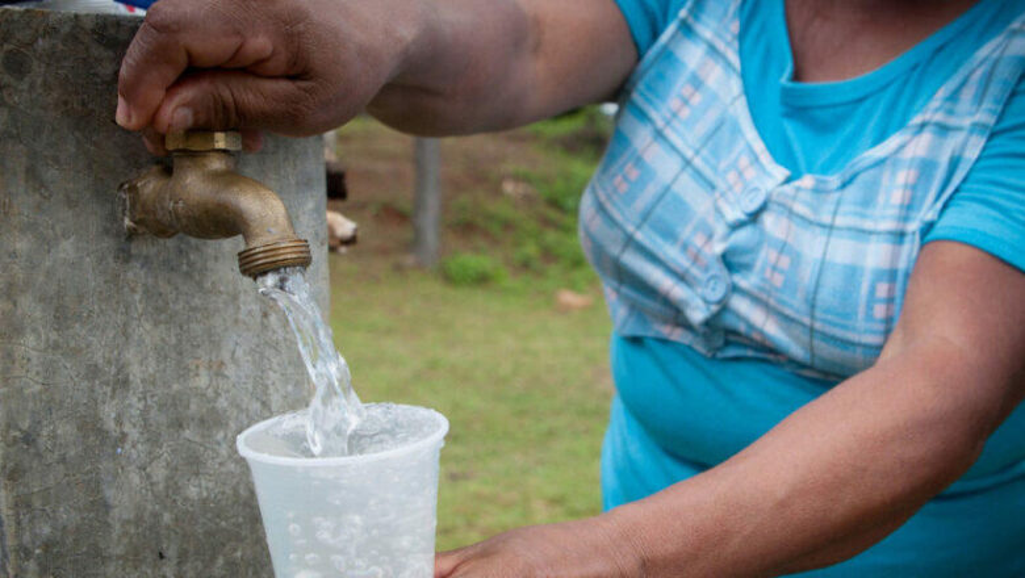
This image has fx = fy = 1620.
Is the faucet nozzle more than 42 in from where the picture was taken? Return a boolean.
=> False
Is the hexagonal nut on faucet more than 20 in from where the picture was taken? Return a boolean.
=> True
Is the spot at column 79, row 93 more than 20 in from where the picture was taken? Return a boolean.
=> True
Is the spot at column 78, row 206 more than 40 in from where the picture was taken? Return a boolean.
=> False
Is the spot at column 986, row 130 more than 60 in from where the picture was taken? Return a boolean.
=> False
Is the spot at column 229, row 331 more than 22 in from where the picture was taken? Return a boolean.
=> True
